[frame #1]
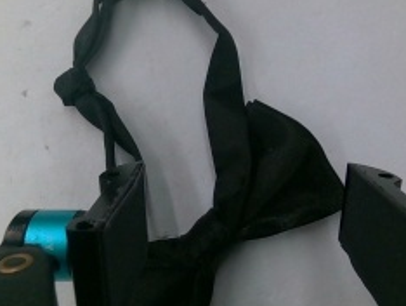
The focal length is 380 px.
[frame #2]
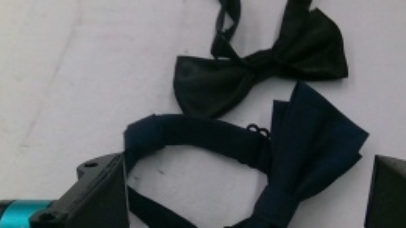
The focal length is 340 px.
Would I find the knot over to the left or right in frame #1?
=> Left.
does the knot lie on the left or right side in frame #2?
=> Right.
